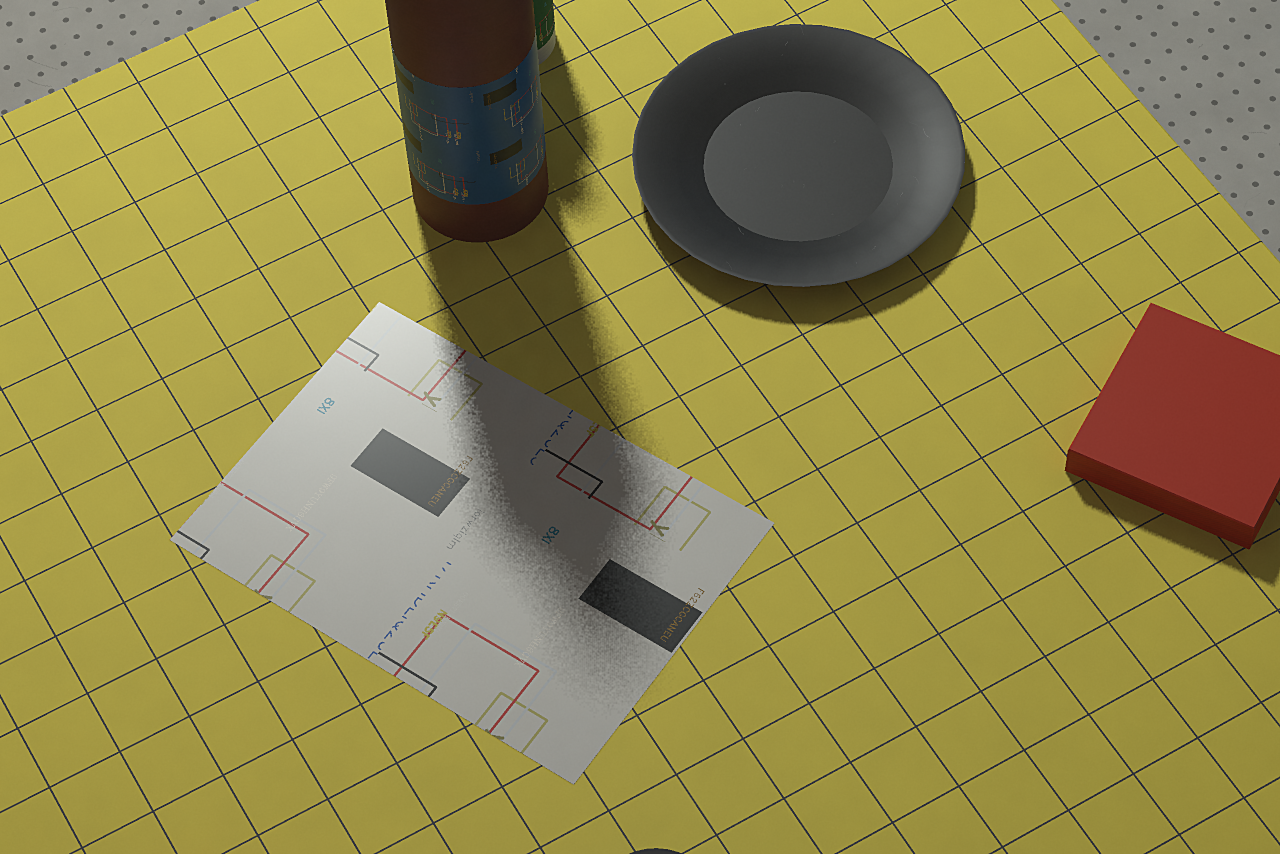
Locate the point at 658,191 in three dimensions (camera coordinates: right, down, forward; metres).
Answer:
(0.012, -0.150, 2.065)

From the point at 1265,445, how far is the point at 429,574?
50.5 centimetres

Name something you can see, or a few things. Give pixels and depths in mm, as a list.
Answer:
- plate (798, 155): 2092 mm
- box (1188, 427): 1945 mm

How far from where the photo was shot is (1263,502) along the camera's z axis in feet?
6.280

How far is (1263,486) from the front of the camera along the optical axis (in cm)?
192.0

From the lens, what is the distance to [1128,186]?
207.6cm

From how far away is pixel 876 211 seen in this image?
2.065 m

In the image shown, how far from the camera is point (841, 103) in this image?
2.115 metres

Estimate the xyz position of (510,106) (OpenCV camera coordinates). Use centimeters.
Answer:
(-7.9, -19.4, 196.7)

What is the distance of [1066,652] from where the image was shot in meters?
1.890

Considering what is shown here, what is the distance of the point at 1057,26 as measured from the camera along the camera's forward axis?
215.1 cm

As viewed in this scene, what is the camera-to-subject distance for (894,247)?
203.5cm

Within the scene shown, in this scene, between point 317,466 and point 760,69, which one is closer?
point 317,466

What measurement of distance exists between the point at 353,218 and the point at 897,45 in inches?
14.93

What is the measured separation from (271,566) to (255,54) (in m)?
0.399

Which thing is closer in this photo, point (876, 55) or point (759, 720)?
point (759, 720)

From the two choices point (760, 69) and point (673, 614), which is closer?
point (673, 614)

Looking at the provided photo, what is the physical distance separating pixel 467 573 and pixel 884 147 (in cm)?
40.7
